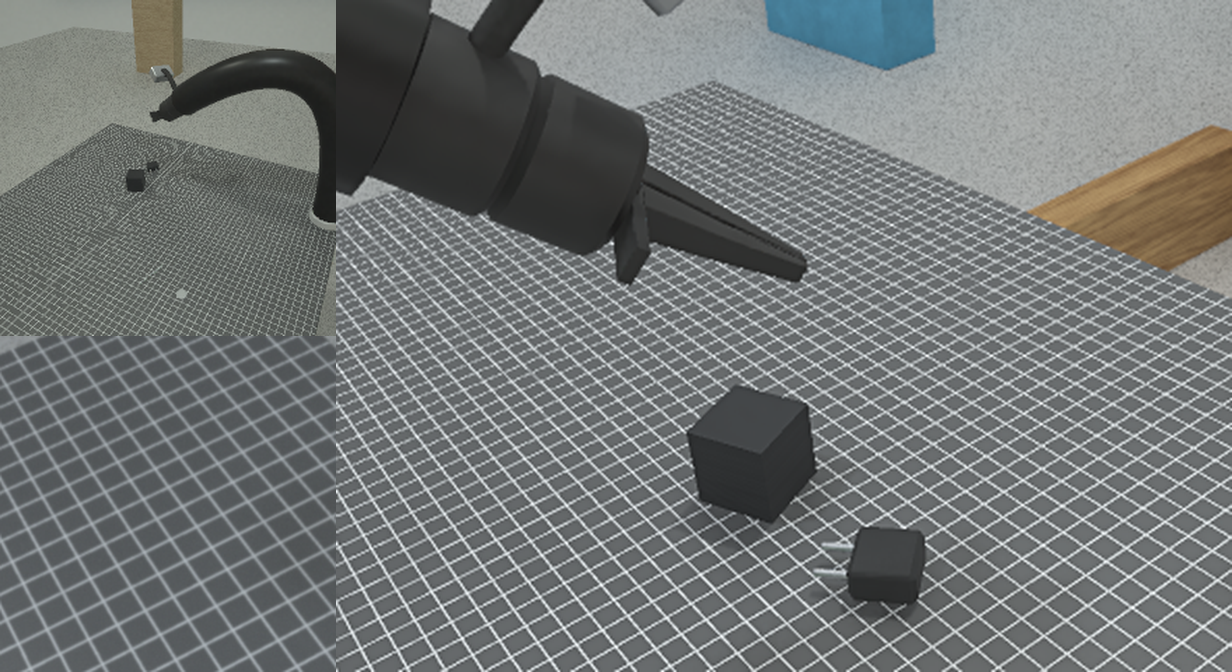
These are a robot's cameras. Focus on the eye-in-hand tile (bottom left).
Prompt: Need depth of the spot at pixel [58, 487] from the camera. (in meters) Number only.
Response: 0.411

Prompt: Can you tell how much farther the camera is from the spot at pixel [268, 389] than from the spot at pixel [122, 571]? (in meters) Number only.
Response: 0.064

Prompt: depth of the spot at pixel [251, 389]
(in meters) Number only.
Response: 0.442

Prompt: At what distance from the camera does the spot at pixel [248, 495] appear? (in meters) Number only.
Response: 0.398

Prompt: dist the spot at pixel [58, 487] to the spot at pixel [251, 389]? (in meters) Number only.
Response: 0.118

